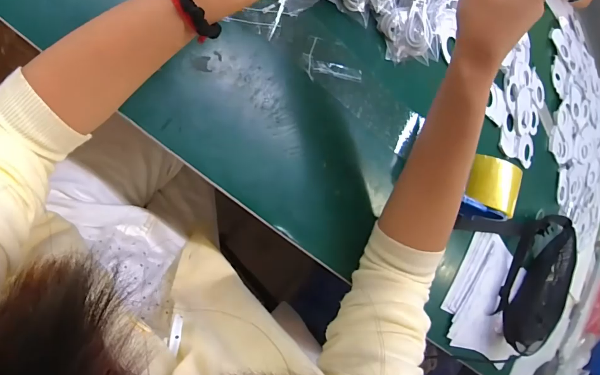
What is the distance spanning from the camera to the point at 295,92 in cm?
36.8

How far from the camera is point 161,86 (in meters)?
0.303

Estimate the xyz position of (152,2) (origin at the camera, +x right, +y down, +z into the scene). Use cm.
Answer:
(-9.1, -11.9, 21.7)

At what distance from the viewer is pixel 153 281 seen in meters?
0.428

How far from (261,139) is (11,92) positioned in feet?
0.724

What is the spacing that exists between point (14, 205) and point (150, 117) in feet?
0.460

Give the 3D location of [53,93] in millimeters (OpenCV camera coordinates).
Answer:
(-164, -61, 217)

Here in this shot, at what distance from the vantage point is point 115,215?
46.3 centimetres

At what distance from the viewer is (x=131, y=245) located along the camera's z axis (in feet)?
1.429

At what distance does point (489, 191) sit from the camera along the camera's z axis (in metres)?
0.433

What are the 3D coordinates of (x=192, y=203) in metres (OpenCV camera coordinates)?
(-0.157, 0.024, 0.559)

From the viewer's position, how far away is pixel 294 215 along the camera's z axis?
388 mm

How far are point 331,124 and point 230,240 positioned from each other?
98.5 cm

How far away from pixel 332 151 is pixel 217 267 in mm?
212

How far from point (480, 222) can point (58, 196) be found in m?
0.582

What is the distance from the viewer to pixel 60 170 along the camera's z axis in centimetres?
40.4

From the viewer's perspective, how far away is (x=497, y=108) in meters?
0.550

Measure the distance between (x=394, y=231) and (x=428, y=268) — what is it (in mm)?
55
